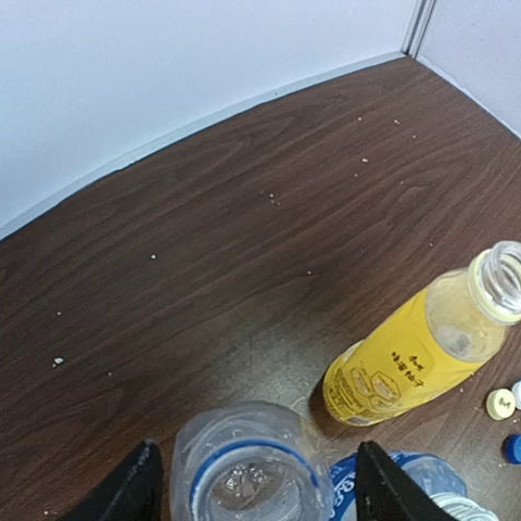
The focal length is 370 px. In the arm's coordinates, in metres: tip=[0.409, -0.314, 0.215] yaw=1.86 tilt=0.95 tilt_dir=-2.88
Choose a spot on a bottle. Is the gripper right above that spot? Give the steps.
Bottle: pixel (454, 325)
Going straight down, the gripper lands at: (248, 462)
Gap right in the image ≈ 0.081 m
Gap up in the image ≈ 0.049 m
Image right, in the arm's axes = (cos(yaw), sin(yaw)) = (cos(1.86), sin(1.86)) = (-0.285, 0.958)
Image up, in the arm's axes = (-sin(yaw), cos(yaw)) = (-0.958, -0.285)
Move = gap right × image right + gap up × image up = 0.081 × (-0.285, 0.958) + 0.049 × (-0.958, -0.285) = (-0.070, 0.064) m
Target = tip + move = (0.409, -0.314) + (-0.070, 0.064) = (0.339, -0.250) m
Length of the move = √((-0.070)² + 0.064²) = 0.095 m
Lined up (within 0.02 m)? 0.095 ≥ 0.02, so no
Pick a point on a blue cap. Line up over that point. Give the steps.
Blue cap: pixel (519, 445)
Going straight down, the gripper lands at: (248, 462)
Gap right in the image ≈ 0.259 m
Gap up in the image ≈ -0.012 m, ignoring height (the point only appears above the landing spot because of the viewpoint)
Image right, in the arm's axes = (cos(yaw), sin(yaw)) = (cos(1.86), sin(1.86)) = (-0.285, 0.958)
Image up, in the arm's axes = (-sin(yaw), cos(yaw)) = (-0.958, -0.285)
Move = gap right × image right + gap up × image up = 0.259 × (-0.285, 0.958) + (-0.012) × (-0.958, -0.285) = (-0.062, 0.252) m
Target = tip + move = (0.409, -0.314) + (-0.062, 0.252) = (0.347, -0.062) m
Length of the move = √((-0.062)² + 0.252²) = 0.260 m
Already lined up (within 0.02 m)? 0.260 ≥ 0.02, so no
